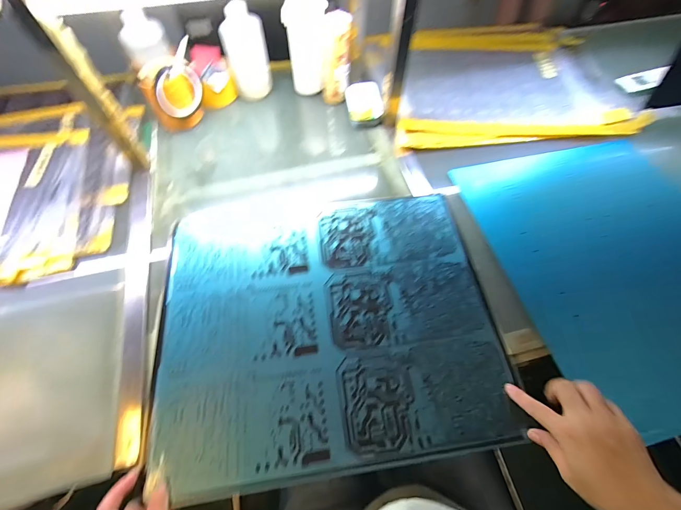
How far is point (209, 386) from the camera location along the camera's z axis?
1.386 ft

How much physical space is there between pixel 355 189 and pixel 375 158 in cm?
9.1

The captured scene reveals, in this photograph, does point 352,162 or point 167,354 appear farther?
point 352,162

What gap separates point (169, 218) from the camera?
55.7 cm

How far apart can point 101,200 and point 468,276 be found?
2.102ft

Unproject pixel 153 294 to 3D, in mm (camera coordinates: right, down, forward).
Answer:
(-288, 61, 485)

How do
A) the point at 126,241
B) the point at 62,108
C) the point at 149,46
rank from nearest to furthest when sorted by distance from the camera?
the point at 126,241 → the point at 149,46 → the point at 62,108

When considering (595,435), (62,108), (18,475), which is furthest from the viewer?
(62,108)

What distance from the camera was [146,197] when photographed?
57.5 centimetres

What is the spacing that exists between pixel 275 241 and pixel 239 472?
321 millimetres

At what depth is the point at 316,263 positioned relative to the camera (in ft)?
1.674

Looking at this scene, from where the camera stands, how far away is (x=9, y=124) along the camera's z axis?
0.643 metres

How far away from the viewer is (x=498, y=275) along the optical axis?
1.660 ft

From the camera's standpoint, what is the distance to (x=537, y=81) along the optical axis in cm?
71.1

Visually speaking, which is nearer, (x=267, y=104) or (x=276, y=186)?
(x=276, y=186)

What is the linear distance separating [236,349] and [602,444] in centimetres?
43.2

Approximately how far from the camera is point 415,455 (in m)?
0.389

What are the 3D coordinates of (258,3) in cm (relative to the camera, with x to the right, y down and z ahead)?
(-15.9, -48.9, 61.4)

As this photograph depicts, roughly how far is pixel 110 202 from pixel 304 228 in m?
0.349

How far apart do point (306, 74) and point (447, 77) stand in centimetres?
32.7

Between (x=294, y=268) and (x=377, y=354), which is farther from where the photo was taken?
(x=294, y=268)

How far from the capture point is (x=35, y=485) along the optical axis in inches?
15.29

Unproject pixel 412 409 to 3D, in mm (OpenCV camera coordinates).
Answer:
(94, 202, 411)
